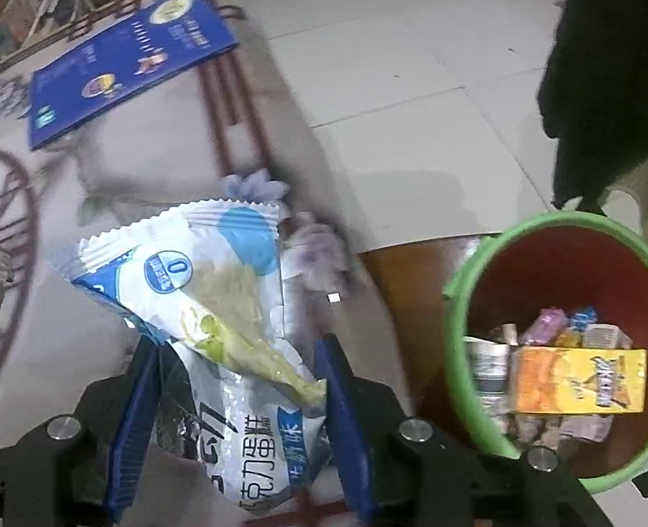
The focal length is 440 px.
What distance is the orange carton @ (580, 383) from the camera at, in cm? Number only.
32.3
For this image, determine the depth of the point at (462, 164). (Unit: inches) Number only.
48.6
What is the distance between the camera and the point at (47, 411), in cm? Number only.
25.5
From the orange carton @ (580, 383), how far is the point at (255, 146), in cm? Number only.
34.2
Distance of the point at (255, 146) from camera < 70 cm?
Yes.
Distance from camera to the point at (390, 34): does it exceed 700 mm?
Yes.
